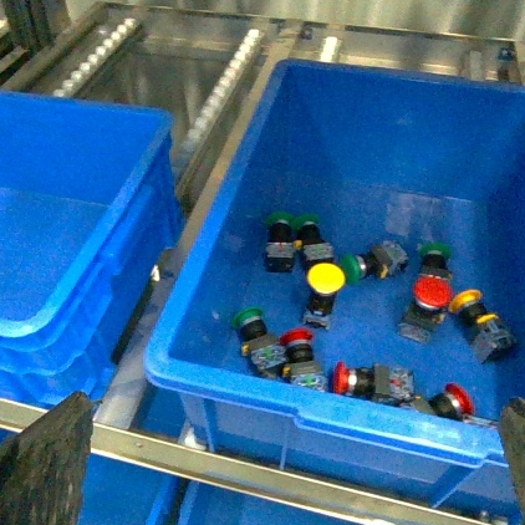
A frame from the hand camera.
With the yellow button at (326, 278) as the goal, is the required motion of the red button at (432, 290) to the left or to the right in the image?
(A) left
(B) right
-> (A)
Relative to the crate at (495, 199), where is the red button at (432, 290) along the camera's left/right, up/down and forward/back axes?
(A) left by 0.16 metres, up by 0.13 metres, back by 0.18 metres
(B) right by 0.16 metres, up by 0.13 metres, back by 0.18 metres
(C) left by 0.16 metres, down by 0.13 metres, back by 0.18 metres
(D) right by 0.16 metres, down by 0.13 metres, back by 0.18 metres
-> (C)
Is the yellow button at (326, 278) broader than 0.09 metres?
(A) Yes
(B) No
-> (B)
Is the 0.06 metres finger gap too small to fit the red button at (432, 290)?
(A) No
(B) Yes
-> (A)
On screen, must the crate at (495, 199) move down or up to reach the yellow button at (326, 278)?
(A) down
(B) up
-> (A)
